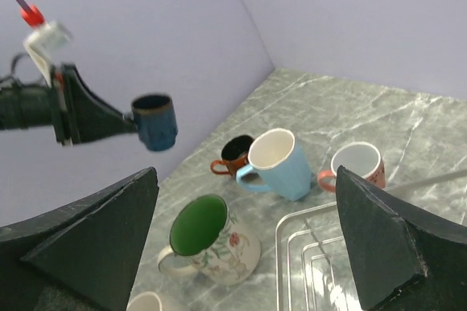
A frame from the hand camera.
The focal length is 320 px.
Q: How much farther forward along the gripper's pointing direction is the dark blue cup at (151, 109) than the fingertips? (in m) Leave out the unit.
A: 0.265
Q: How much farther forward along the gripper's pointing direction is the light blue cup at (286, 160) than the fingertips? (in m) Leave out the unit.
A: 0.196
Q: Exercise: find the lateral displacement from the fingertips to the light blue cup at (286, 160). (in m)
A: right 0.050
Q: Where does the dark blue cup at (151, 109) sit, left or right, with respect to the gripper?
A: left
